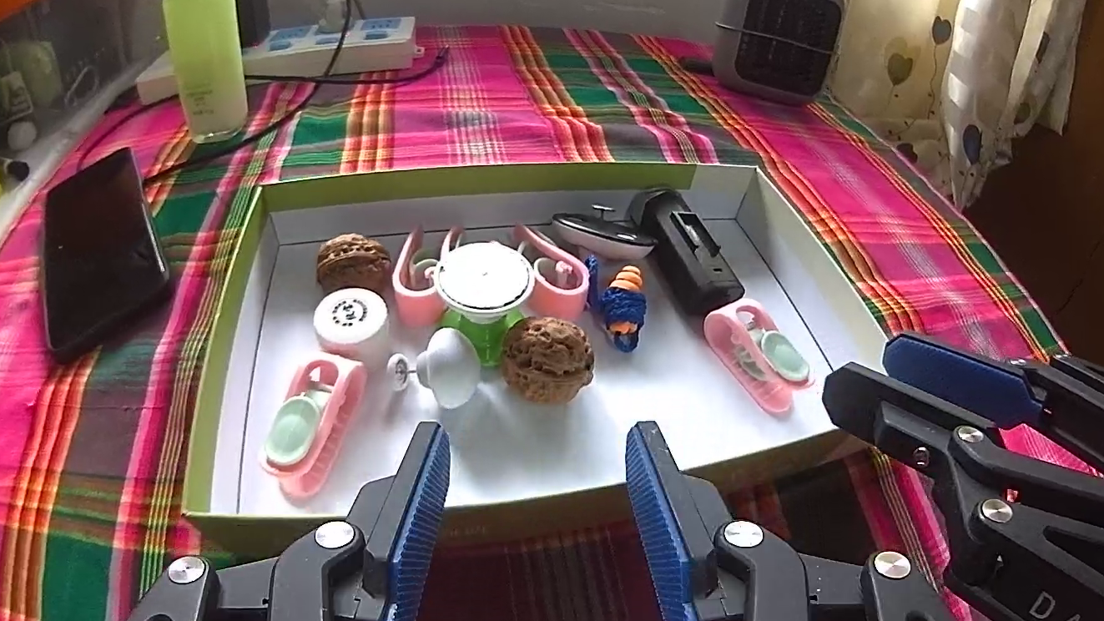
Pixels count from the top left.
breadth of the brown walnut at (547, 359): 0.031 meters.
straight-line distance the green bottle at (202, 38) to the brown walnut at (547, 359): 0.288 meters.
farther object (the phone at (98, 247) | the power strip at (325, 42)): The power strip.
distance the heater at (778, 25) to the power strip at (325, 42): 0.381 meters.
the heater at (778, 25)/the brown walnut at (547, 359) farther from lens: The heater.
